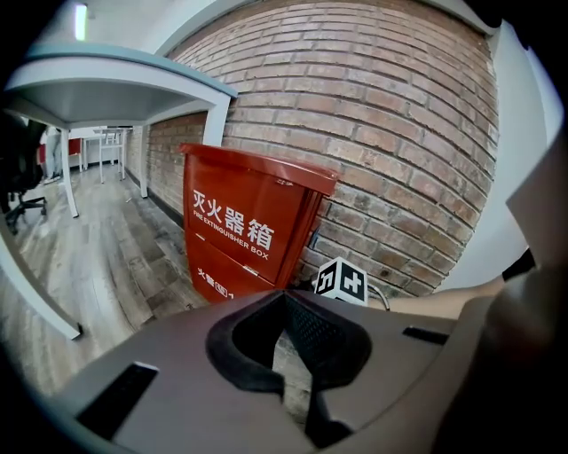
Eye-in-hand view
Which is closer: the point at 303,277, the point at 300,199?
The point at 300,199 is nearer.

the depth at the point at 299,301? In mm, please.
Roughly 87 millimetres.

How far does the point at 224,260 sit from the point at 202,203? In mm, please.
Best guess: 139 millimetres.

depth of the point at 216,165
In mm, please.
Close to 214 millimetres.

